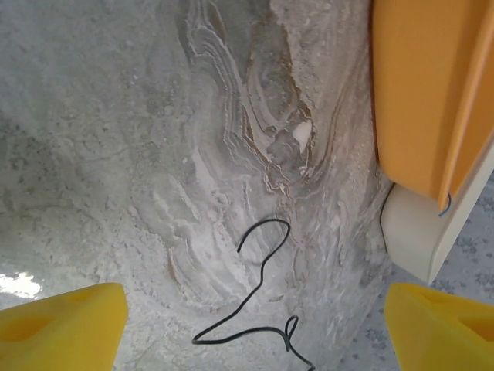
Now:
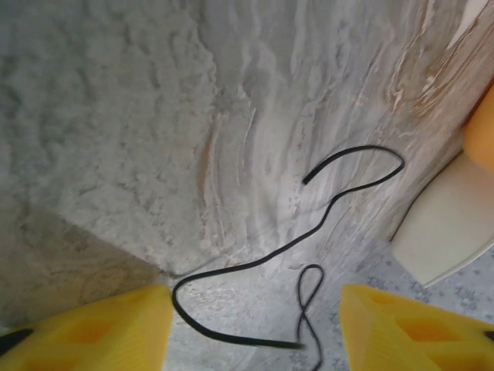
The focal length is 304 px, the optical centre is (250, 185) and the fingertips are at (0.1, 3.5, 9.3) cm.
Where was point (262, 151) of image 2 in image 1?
[200, 251]
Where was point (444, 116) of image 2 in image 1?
[343, 168]
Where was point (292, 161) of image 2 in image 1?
[222, 246]
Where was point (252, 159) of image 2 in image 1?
[196, 256]
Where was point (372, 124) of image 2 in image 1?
[271, 206]
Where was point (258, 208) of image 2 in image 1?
[214, 275]
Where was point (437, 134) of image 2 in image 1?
[349, 177]
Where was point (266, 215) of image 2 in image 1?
[223, 276]
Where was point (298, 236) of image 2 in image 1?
[259, 280]
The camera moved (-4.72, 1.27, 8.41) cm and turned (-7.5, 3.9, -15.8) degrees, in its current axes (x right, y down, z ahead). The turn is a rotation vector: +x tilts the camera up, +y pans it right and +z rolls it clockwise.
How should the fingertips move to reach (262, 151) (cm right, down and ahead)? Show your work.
In image 1: (200, 251)
Lens distortion: small
Without the rotation = (200, 251) rotated by (7.5, -3.9, 15.8) degrees = (169, 193)
Shift in x = 169 - 262 = -93 px
Pixels from centre = 169 - 250 = -81 px
Depth = (focal length · move right - pixels from centre · move ahead) / shift = (304 · (-4.72) - (-81) · 8.41) / (-93) = (-1434.88 - (-681.21)) / (-93) = -753.67 / (-93) = 8.1 cm
Right of the camera = (x - centre x) · depth / focal length = (262 - 250) · 8.1 / 304 = 0.3 cm
Down from the camera = (y - centre y) · depth / focal length = (151 - 185) · 8.1 / 304 = -0.9 cm
From the fingertips = (right, down, depth) - fingertips = (0.3, -0.9, 8.1) - (0.1, 3.5, 9.3) = (0.2, -4.4, -1.2) cm
Would the fingertips close on that exact spot? no
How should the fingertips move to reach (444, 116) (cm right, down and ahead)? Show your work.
In image 1: (343, 168)
Lens distortion: small
Without the rotation = (343, 168) rotated by (7.5, -3.9, 15.8) degrees = (328, 152)
Shift in x = 328 - 444 = -116 px
Pixels from centre = 328 - 250 = 78 px
Depth = (focal length · move right - pixels from centre · move ahead) / shift = (304 · (-4.72) - 78 · 8.41) / (-116) = (-1434.88 - 655.98) / (-116) = -2090.86 / (-116) = 18.0 cm
Right of the camera ≈ 11.6 cm
Down from the camera ≈ -4.2 cm
From the fingertips = (right, down, depth) - fingertips = (11.6, -4.2, 18.0) - (0.1, 3.5, 9.3) = (11.5, -7.7, 8.7) cm
Would the fingertips close on that exact spot? no
